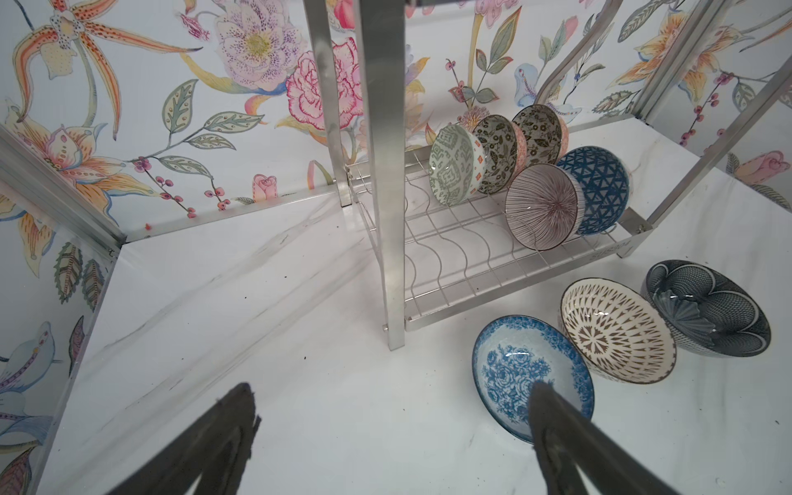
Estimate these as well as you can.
Moving the blue floral bowl located at (x=524, y=353) away from the photo's centre by pulling: which side is the puller on, right or left? Answer: Right.
If only the right half of the picture were blacked out, would the blue floral bowl located at (x=524, y=353) be mostly blacked out too? Answer: Yes.
